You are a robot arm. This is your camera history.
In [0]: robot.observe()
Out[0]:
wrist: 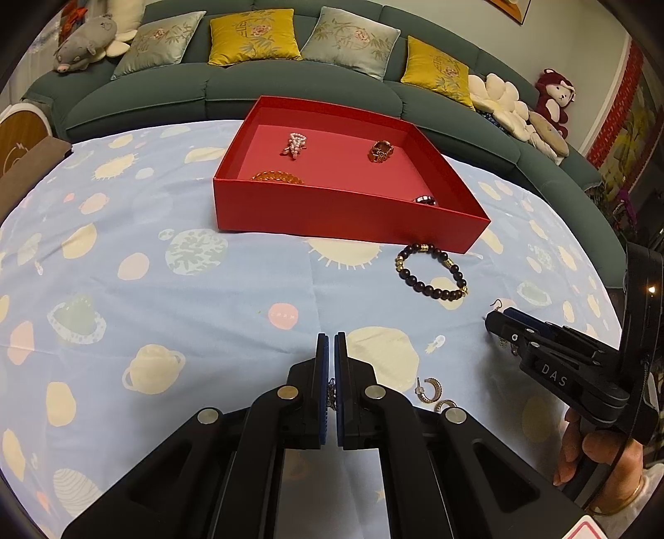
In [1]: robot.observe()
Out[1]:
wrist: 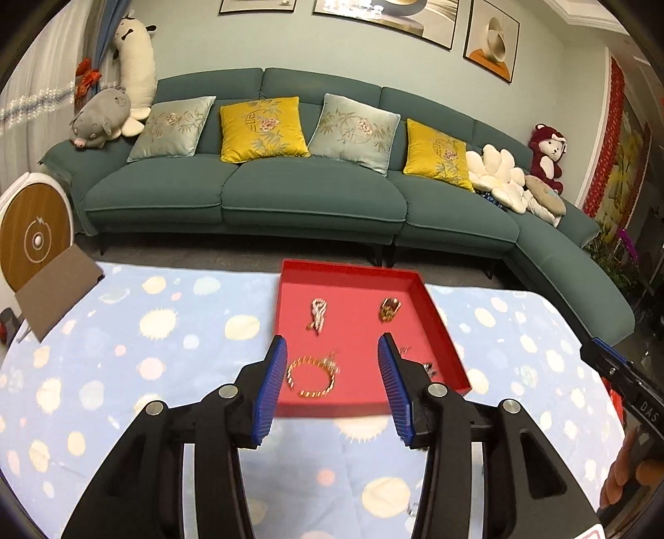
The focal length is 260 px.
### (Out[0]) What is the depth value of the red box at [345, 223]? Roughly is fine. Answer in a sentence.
The distance from the camera to the red box at [345, 223] is 198 millimetres.

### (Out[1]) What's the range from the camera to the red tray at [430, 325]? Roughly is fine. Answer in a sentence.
From the lens, the red tray at [430, 325] is about 383 millimetres away.

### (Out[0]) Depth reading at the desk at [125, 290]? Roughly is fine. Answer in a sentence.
The distance between the lens and the desk at [125, 290] is 141 millimetres.

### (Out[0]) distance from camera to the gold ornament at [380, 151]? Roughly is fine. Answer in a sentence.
Looking through the camera, the gold ornament at [380, 151] is about 318 millimetres away.

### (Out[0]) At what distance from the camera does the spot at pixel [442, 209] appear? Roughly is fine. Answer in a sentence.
The spot at pixel [442, 209] appears at a camera distance of 191 millimetres.

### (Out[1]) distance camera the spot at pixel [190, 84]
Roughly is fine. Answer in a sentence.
Seen from the camera, the spot at pixel [190, 84] lies at a depth of 1012 millimetres.

